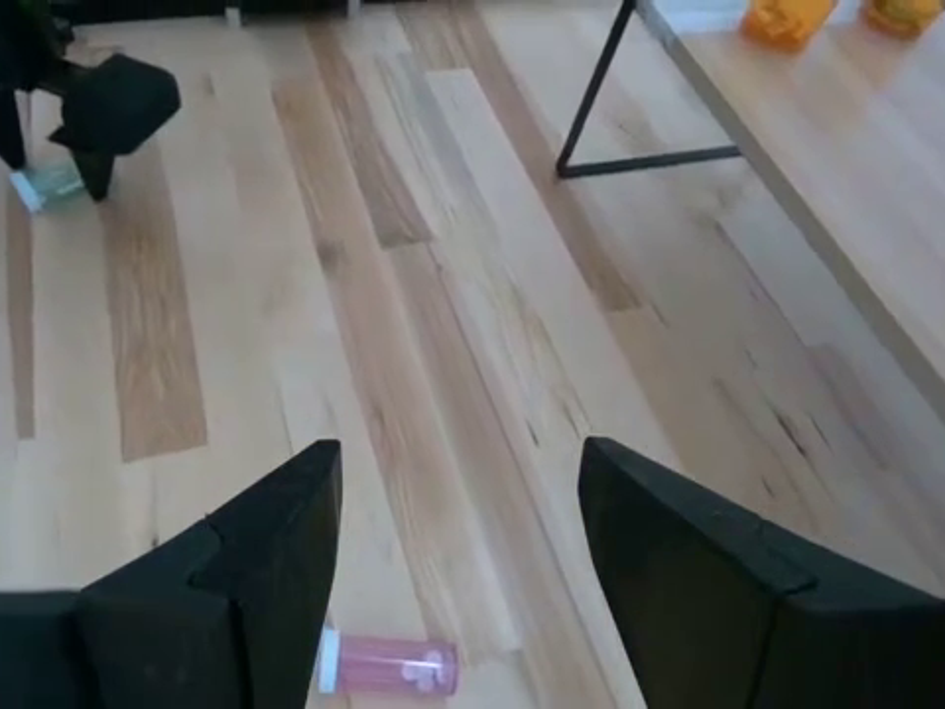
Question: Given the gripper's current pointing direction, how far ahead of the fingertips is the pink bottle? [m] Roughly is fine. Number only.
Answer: 0.13

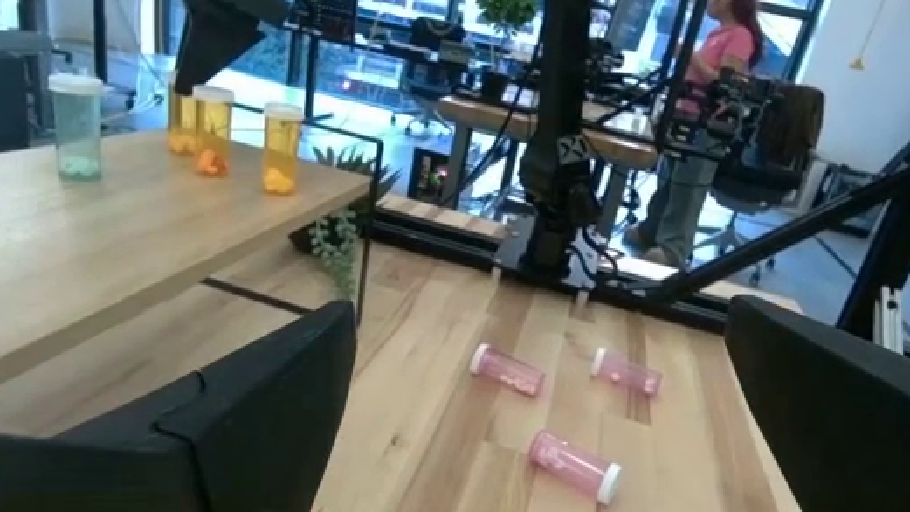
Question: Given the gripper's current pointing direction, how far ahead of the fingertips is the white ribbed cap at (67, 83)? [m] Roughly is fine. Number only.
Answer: 0.24

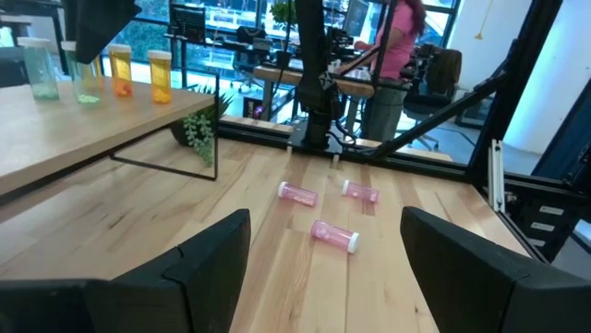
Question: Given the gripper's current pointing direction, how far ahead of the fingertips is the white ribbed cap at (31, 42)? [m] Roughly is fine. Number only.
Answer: 0.23

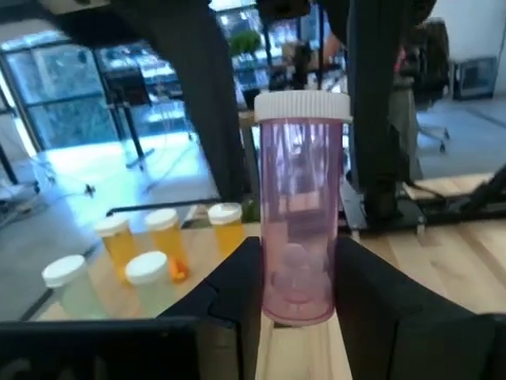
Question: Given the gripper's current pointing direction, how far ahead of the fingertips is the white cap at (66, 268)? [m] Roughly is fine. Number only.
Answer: 0.10

